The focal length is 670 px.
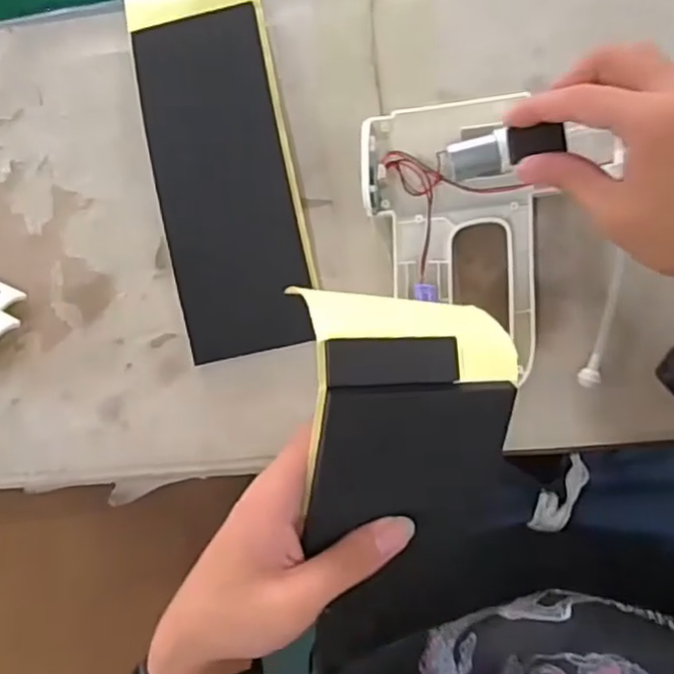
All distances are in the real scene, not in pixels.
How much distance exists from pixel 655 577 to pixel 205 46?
0.523 m

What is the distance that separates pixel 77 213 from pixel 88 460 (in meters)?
0.177

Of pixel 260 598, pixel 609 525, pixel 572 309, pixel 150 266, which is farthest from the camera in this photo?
pixel 609 525

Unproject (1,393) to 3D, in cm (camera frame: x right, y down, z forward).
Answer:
(-24.4, 3.9, 48.8)

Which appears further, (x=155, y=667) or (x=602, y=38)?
(x=602, y=38)

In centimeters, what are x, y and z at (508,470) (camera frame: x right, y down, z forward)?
(14.3, 10.9, 56.3)

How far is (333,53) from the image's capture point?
0.451 m

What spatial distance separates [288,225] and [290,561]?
0.224 m

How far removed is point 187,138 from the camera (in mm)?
453

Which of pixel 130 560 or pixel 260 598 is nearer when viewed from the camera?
pixel 260 598

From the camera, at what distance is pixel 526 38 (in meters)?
0.439

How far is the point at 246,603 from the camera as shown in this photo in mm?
304

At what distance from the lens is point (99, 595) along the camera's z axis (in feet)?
1.855

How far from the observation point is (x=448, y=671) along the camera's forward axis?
0.421 meters

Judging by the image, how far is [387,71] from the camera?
1.475 ft

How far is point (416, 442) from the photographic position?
552 millimetres

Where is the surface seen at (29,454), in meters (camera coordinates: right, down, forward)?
(-0.221, 0.082, 0.484)

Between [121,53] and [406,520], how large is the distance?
1.205 ft

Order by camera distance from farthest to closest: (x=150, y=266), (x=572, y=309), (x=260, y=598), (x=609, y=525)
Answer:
(x=609, y=525)
(x=150, y=266)
(x=572, y=309)
(x=260, y=598)

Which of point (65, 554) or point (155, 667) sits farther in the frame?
point (65, 554)

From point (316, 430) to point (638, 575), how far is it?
36.8 cm

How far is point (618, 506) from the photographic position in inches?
21.76

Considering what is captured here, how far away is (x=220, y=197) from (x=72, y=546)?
1.031ft
